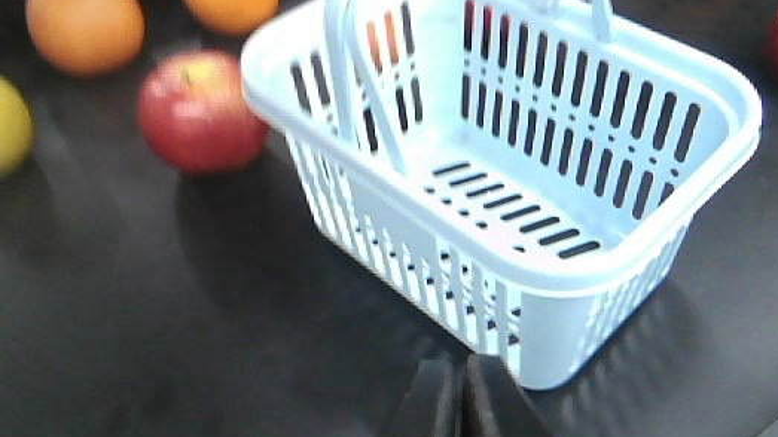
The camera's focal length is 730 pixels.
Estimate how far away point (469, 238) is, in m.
0.34
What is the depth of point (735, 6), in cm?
73.9
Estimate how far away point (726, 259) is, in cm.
51.8
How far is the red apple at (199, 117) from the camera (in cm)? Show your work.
Real span ~ 9.6 cm
Endpoints: (172, 56), (224, 171)
Apparent span = sqrt((224 - 172)**2 + (171 - 56)**2) = 126 px
Depth = focal length * real span / apparent span = 730 * 9.6 / 126 = 55.6 cm
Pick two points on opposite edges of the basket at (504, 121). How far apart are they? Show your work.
Real span ~ 22.9 cm
Endpoints: (355, 258), (617, 18)
Apparent span = sqrt((617 - 355)**2 + (258 - 18)**2) = 355 px
